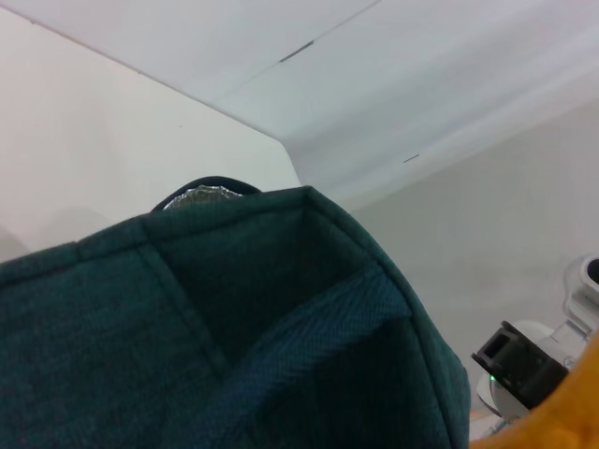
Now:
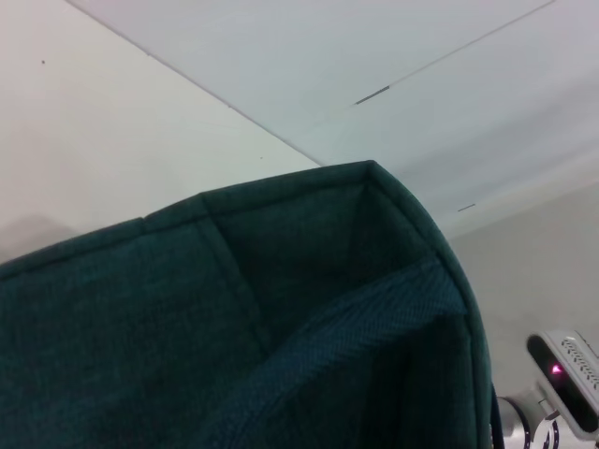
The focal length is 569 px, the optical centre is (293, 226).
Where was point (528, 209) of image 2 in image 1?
[473, 154]
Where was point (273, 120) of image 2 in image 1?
[192, 84]
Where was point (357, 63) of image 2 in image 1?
[274, 18]
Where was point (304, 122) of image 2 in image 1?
[227, 84]
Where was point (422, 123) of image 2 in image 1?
[353, 77]
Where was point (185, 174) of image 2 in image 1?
[87, 153]
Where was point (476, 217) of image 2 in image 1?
[422, 167]
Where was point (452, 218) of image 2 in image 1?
[398, 169]
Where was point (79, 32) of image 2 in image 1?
out of view
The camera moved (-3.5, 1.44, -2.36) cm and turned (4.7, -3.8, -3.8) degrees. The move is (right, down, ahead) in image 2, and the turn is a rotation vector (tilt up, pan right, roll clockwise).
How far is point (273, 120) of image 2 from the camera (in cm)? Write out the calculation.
Same point in image 1: (192, 84)
Lens distortion: small
Corrected for the turn = (192, 84) rotated by (-4.7, 3.8, 3.8) degrees = (240, 129)
Disparity in x = 240 − 273 = -33 px
Pixels from centre = 240 − 293 = -53 px
Depth = (focal length × move right − pixels from centre × move ahead) ÷ disparity = (569 × (-3.5) − (-53) × (-2.36)) ÷ (-33) = (-1991.5 − 125.08) ÷ (-33) = -2116.58 ÷ (-33) = 64.1 cm
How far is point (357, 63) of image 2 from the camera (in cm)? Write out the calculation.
Same point in image 1: (274, 18)
Lens distortion: small
Corrected for the turn = (274, 18) rotated by (-4.7, 3.8, 3.8) degrees = (324, 70)
Disparity in x = 324 − 357 = -33 px
Pixels from centre = 324 − 293 = 31 px
Depth = (focal length × move right − pixels from centre × move ahead) ÷ disparity = (569 × (-3.5) − 31 × (-2.36)) ÷ (-33) = (-1991.5 − (-73.16)) ÷ (-33) = -1918.34 ÷ (-33) = 58.1 cm
